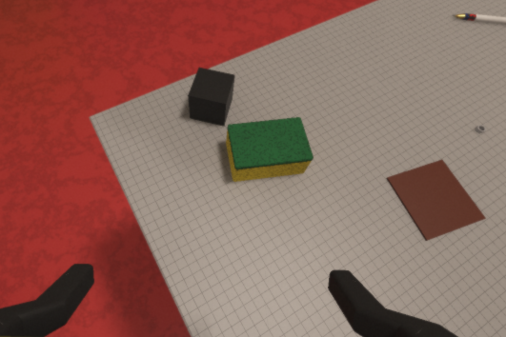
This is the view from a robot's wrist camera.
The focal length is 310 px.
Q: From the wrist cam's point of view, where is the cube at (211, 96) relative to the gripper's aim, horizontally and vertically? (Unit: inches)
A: left by 0.2, then up by 2.9
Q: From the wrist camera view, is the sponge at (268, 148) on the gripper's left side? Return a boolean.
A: false
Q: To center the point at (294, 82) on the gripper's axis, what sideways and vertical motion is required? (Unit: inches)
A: right by 4.4, then up by 3.7
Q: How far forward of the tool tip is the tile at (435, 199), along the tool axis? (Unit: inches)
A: 9.1
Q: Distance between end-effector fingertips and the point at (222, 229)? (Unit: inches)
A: 8.6
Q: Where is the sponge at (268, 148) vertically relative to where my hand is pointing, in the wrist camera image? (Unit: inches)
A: up by 0.6
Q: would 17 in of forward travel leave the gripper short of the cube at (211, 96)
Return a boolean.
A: false
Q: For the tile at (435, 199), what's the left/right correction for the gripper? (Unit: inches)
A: right by 9.9
